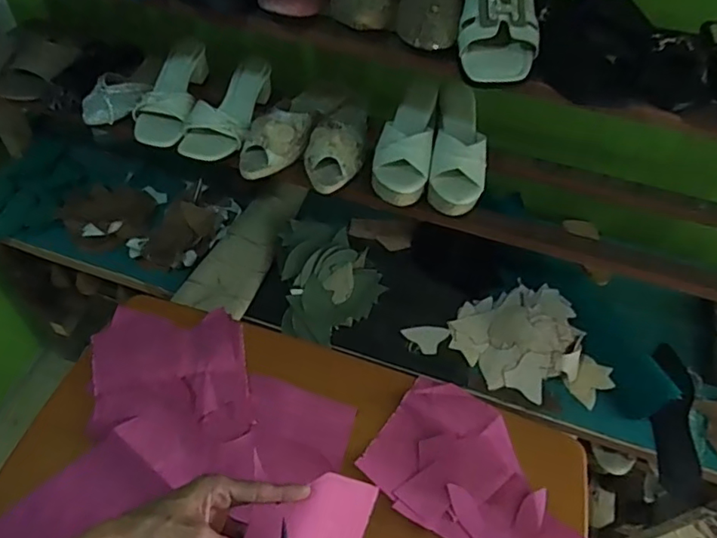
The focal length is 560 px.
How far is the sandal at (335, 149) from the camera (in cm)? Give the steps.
Endpoints: (354, 104), (320, 193)
Actual size ≈ 15.2 cm
Size in pixels = √((354 - 320)² + (193 - 104)²) = 95 px
Depth = focal length · actual size / size in pixels = 560 · 15.2 / 95 = 89.6 cm
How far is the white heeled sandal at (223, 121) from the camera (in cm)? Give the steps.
Endpoints: (256, 58), (198, 160)
Actual size ≈ 19.5 cm
Size in pixels = √((256 - 198)² + (160 - 58)²) = 117 px
Depth = focal length · actual size / size in pixels = 560 · 19.5 / 117 = 93.3 cm
